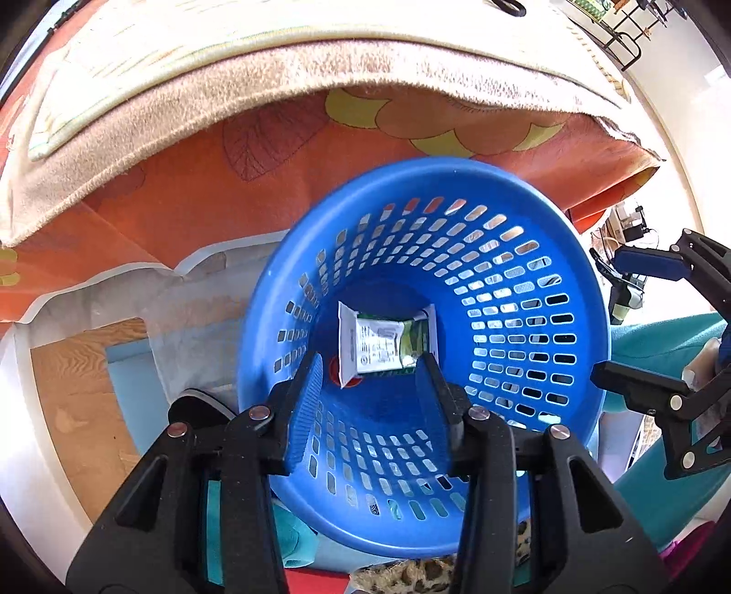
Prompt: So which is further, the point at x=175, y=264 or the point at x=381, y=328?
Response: point at x=381, y=328

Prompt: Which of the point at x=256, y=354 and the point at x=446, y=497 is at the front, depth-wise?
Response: point at x=256, y=354

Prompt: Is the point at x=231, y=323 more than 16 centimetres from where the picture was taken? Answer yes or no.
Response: yes

